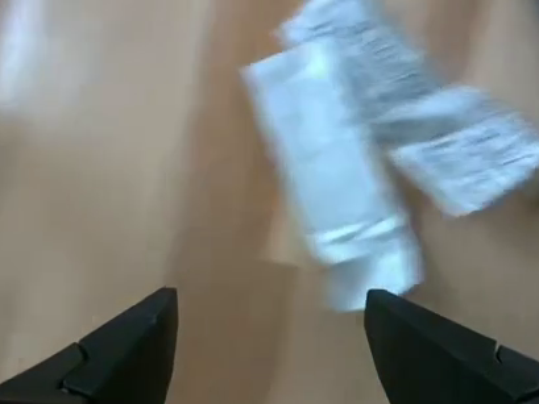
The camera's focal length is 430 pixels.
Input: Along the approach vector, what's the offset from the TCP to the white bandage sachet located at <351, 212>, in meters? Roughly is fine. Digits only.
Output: 0.03
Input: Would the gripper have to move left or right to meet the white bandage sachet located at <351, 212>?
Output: right
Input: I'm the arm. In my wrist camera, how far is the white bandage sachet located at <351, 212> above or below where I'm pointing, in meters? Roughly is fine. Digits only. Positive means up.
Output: 0.02
